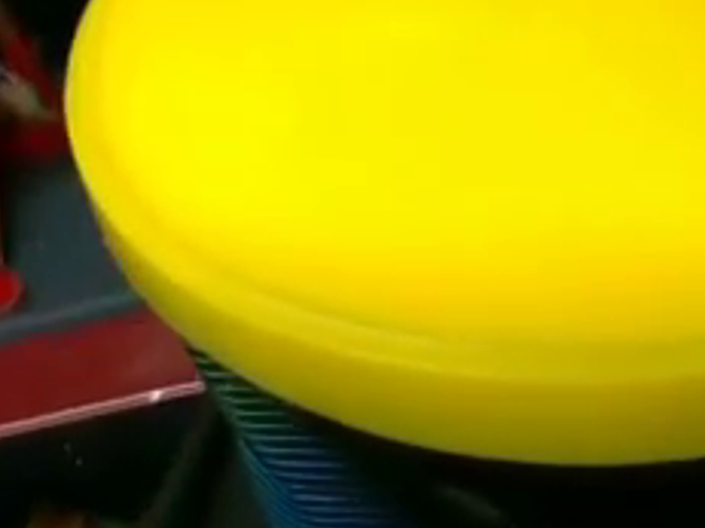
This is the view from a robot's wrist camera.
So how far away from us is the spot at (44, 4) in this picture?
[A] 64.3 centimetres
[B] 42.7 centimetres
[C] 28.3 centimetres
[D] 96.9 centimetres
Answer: A
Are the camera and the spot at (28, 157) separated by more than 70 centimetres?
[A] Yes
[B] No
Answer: B
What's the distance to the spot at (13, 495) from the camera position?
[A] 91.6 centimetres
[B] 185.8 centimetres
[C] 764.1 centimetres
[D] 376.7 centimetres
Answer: A
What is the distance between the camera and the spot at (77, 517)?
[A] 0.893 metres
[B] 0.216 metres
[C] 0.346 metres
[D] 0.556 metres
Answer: A
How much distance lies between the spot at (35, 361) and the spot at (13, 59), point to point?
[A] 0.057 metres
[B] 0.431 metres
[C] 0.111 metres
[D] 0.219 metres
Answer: D
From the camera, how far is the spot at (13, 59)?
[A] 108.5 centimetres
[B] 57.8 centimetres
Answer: B
